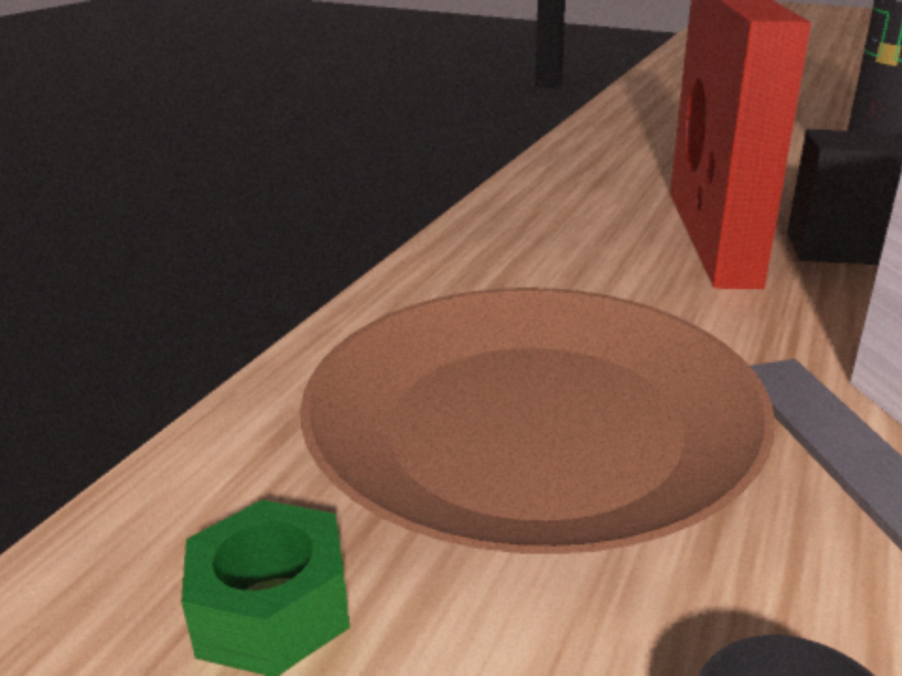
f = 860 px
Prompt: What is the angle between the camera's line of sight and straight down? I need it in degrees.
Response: 60°

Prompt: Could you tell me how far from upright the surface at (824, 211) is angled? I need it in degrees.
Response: 0°

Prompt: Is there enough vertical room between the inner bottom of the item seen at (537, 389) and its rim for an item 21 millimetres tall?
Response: no

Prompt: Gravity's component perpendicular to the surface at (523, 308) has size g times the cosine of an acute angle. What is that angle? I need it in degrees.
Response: 29°

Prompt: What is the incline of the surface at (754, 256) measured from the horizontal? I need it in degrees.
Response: 90°

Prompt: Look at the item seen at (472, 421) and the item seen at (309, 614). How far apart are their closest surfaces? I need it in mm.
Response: 9 millimetres

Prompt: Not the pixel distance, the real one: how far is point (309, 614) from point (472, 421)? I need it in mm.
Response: 103 millimetres

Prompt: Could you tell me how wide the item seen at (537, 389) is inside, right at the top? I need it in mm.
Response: 152 millimetres

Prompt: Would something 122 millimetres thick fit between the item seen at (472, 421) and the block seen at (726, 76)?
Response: no

